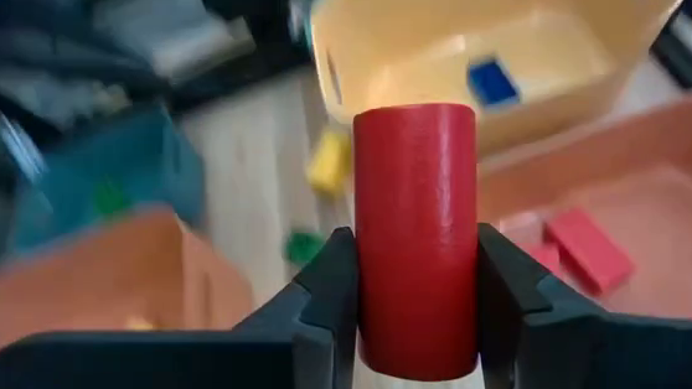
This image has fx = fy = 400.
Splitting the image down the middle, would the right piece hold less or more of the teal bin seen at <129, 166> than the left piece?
less
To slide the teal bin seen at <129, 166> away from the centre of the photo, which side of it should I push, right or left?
right
